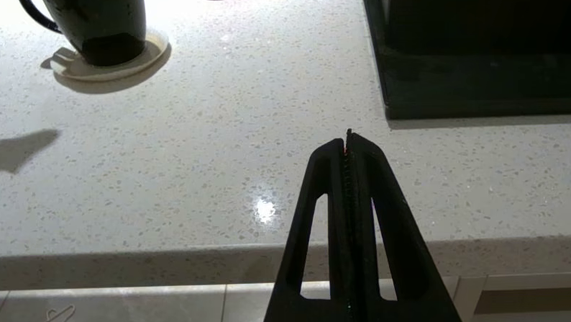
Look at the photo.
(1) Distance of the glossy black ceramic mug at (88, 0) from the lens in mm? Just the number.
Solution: 407
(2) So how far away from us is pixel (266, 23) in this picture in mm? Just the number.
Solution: 502
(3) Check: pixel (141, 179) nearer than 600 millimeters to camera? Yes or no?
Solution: Yes.
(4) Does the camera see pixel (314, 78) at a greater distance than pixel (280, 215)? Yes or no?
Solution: Yes.
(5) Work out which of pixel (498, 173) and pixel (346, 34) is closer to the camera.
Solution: pixel (498, 173)
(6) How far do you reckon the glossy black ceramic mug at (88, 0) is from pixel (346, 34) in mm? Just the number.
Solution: 240
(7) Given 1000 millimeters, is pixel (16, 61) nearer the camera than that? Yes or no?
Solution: Yes.
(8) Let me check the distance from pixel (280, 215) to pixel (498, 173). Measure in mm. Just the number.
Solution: 148
